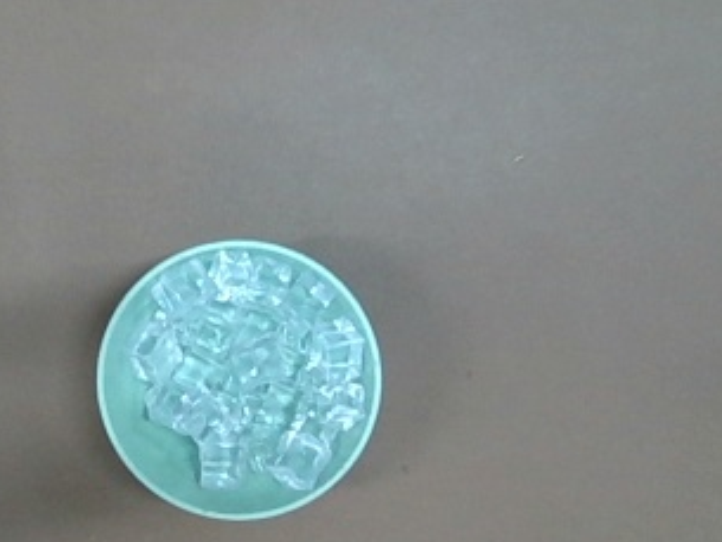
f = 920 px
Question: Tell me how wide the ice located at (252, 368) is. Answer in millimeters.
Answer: about 109 millimeters

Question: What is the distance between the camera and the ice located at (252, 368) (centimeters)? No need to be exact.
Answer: about 45 centimeters

